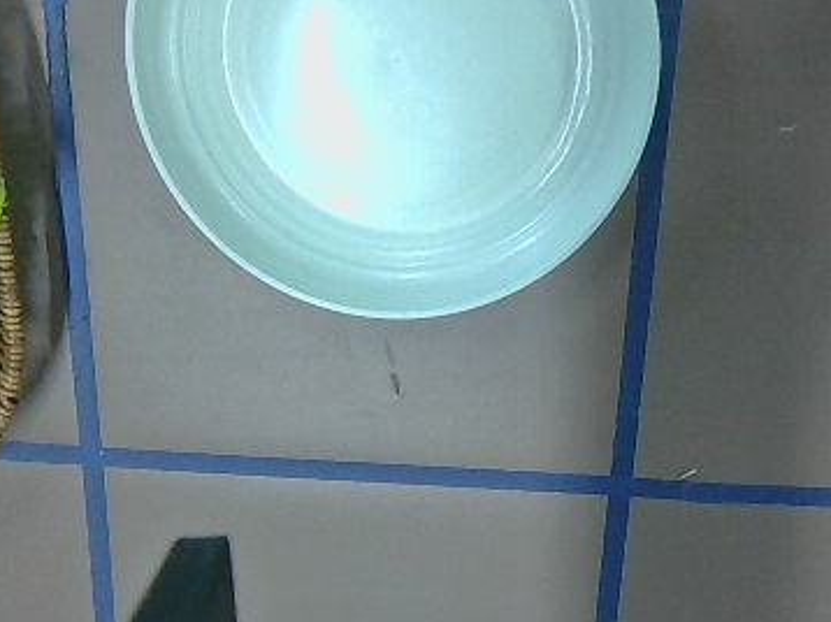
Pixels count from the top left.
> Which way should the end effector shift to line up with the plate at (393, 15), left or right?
Left!
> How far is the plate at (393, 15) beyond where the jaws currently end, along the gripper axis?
The plate at (393, 15): 274 millimeters.
